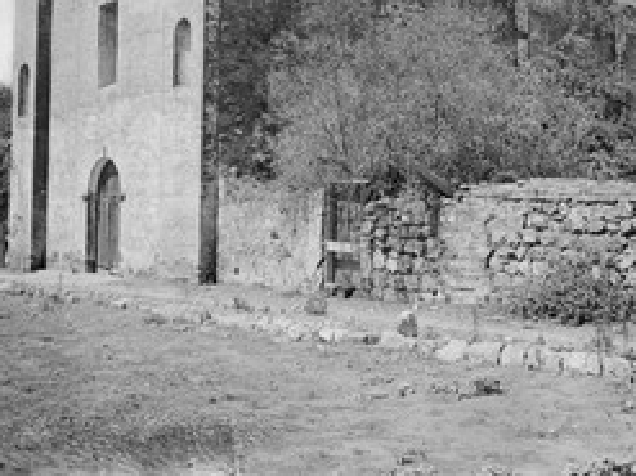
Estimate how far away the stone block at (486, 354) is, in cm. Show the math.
Edge pixels: (466, 349), (501, 353)
True span ≈ 31.5 cm
Span in pixels = √((501 - 466)² + (353 - 349)²) = 35 px
Focal length ≈ 1040 px
Depth = focal length × true span / span in pixels = 1040 × 31.5 / 35 = 936.0 cm
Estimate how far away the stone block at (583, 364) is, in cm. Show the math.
Edge pixels: (562, 362), (600, 364)
True span ≈ 31.9 cm
Span in pixels = √((600 - 562)² + (364 - 362)²) = 38 px
Depth = focal length × true span / span in pixels = 1040 × 31.9 / 38 = 873.1 cm
